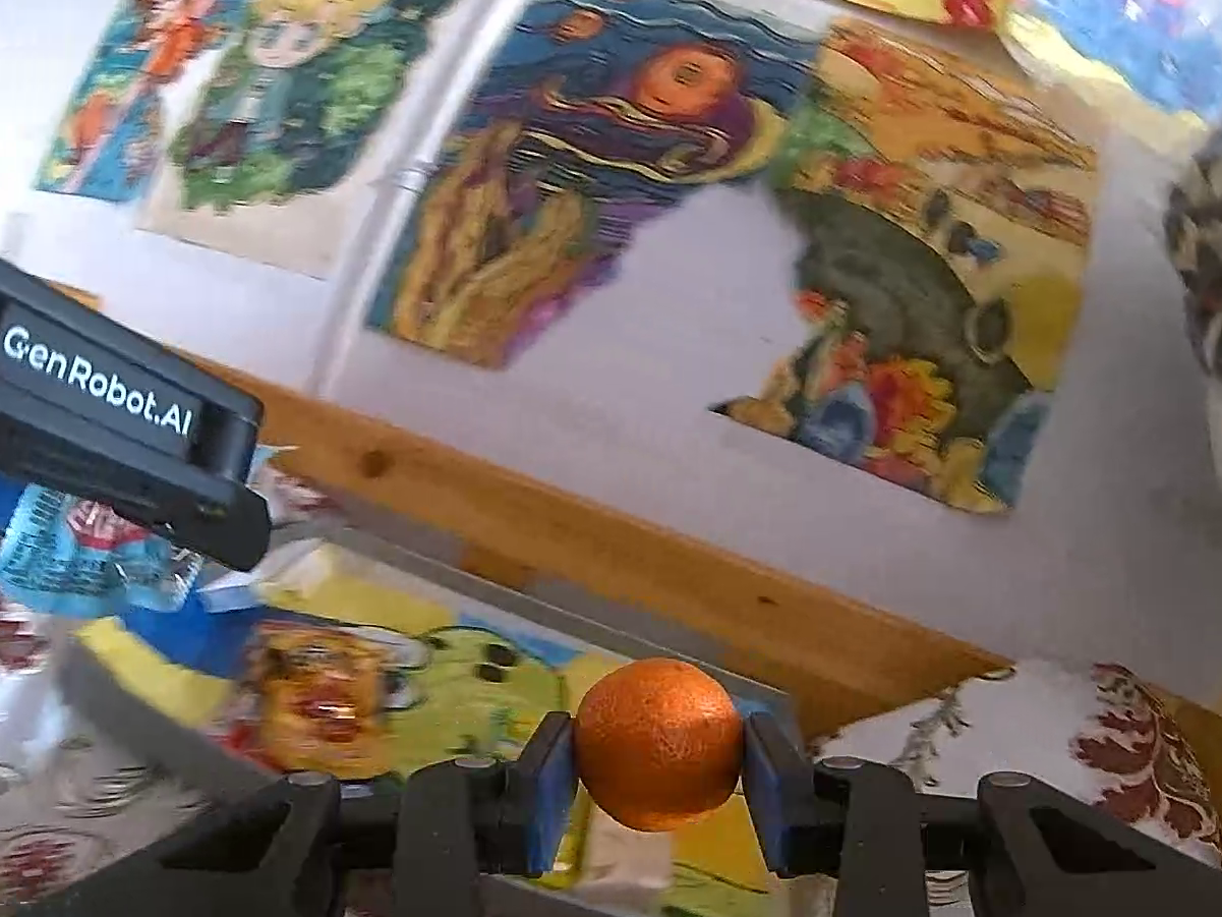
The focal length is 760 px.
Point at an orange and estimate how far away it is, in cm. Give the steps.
Position in the image: (659, 731)
Edges: (622, 668), (694, 818)
Size in the image = sqrt((694 - 622)^2 + (818 - 668)^2) = 166 px
True size: about 3.0 cm
Distance = focal length * true size / size in the image = 760 * 3.0 / 166 = 13.7 cm
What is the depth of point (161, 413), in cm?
9.3
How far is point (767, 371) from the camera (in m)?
0.553
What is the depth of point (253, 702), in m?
0.313
